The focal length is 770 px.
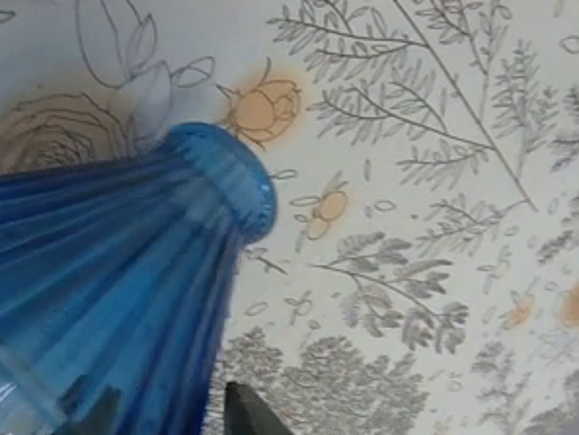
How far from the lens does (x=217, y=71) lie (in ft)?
0.582

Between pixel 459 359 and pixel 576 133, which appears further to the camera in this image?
pixel 459 359

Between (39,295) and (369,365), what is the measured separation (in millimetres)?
181

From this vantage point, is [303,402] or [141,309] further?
[303,402]

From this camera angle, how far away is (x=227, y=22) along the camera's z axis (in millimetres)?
173

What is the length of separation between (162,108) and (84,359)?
2.70 inches

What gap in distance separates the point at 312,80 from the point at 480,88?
0.065m

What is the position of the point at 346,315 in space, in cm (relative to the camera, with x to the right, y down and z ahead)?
(1.8, 3.3, 25.9)

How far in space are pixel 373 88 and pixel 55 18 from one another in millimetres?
93

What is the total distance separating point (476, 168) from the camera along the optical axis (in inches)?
10.23

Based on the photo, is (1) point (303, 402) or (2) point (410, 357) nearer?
(1) point (303, 402)

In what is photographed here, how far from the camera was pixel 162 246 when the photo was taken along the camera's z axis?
0.475 feet

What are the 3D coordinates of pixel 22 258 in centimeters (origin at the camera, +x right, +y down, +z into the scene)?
(-4.7, 0.7, 12.9)

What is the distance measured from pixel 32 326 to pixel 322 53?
4.13 inches

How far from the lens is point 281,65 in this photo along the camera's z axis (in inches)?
7.40

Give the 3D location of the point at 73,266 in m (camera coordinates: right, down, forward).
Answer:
(-0.038, 0.008, 0.132)

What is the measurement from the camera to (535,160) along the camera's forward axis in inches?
10.94

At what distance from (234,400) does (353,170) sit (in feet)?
0.350

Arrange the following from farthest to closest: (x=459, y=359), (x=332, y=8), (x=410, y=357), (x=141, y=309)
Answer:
(x=459, y=359) > (x=410, y=357) > (x=332, y=8) > (x=141, y=309)

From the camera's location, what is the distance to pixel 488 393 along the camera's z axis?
0.361 meters

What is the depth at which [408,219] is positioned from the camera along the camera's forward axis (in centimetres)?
25.2

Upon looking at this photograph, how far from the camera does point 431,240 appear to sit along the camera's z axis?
0.872 feet

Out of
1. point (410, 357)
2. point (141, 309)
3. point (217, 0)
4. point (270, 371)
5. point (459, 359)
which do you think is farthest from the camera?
point (459, 359)
